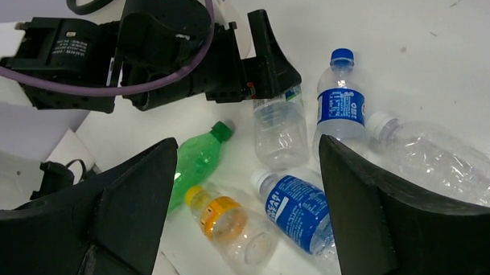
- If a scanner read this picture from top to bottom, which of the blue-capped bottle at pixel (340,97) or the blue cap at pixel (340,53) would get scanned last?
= the blue-capped bottle
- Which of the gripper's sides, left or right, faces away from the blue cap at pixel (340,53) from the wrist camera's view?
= left
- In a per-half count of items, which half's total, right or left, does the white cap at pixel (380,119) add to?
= right
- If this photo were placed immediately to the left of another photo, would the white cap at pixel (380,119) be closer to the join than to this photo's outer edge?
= yes
